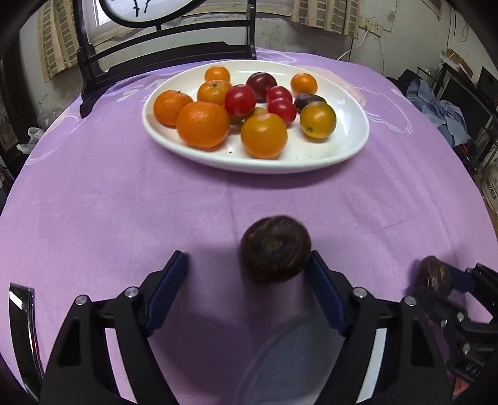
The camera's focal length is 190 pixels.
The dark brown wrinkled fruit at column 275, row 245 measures 4.2 centimetres across.
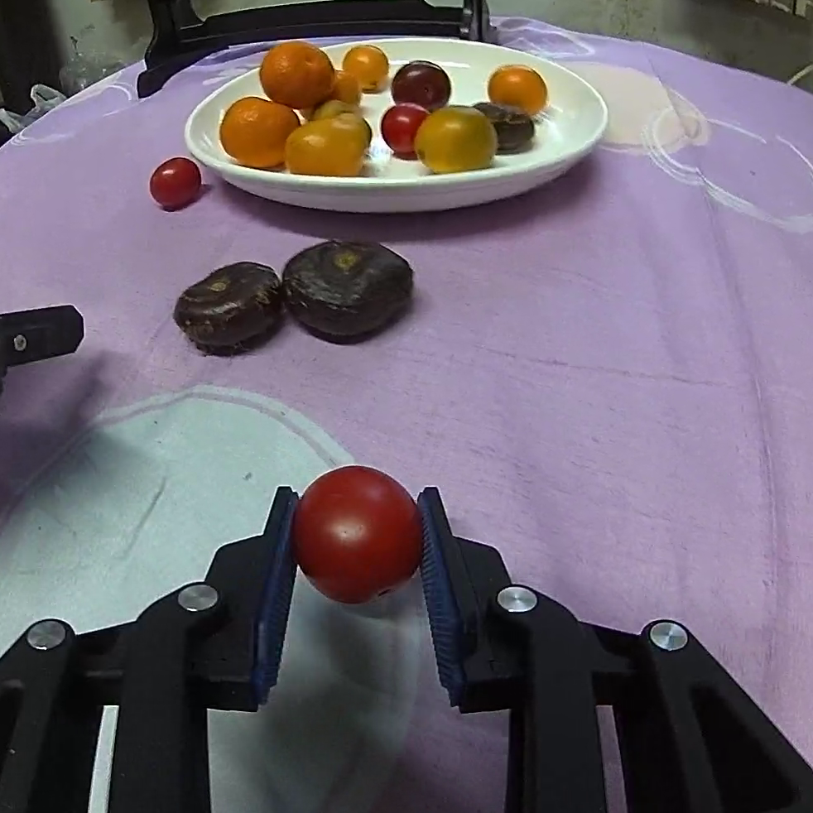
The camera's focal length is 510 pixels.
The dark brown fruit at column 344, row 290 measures 4.6 centimetres across.
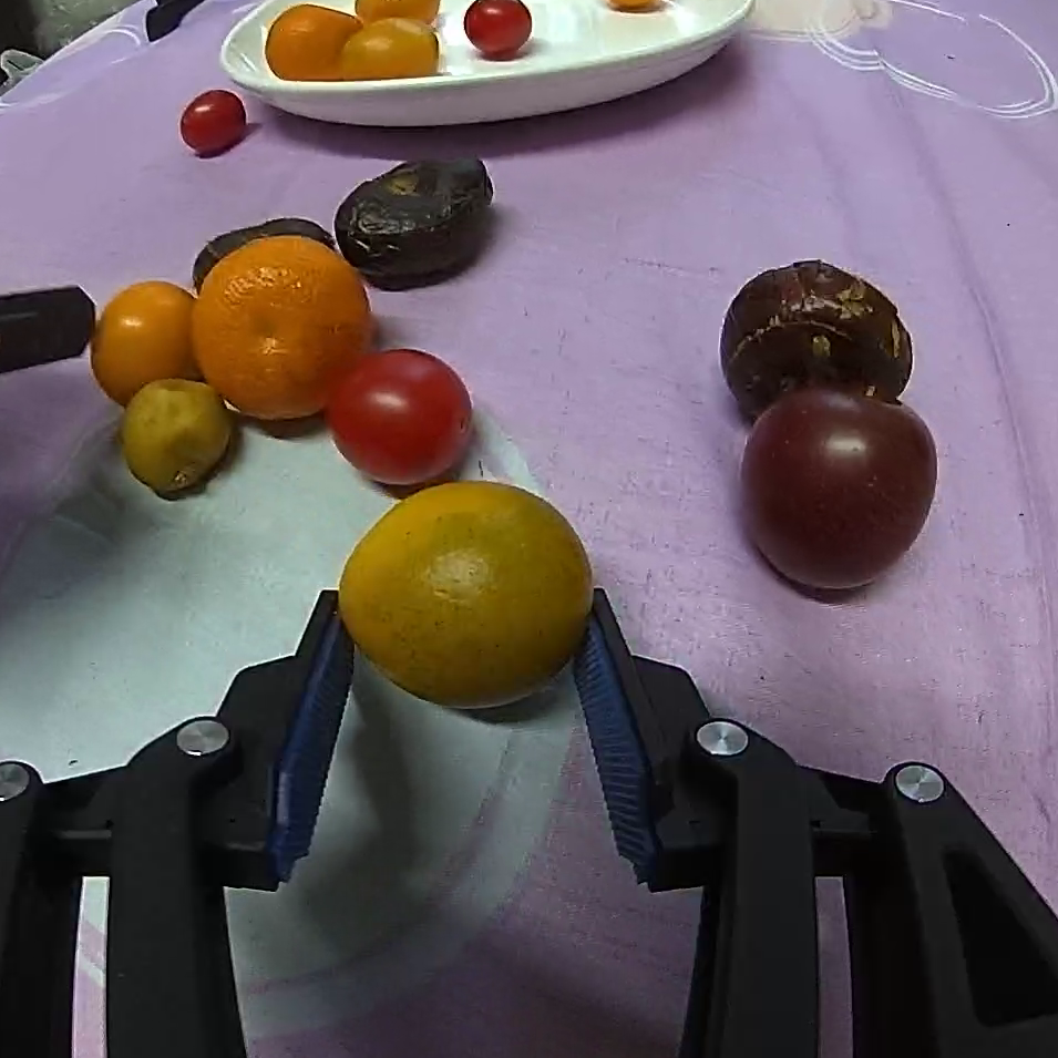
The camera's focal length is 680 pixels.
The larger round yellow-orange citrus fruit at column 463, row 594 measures 3.7 centimetres across.
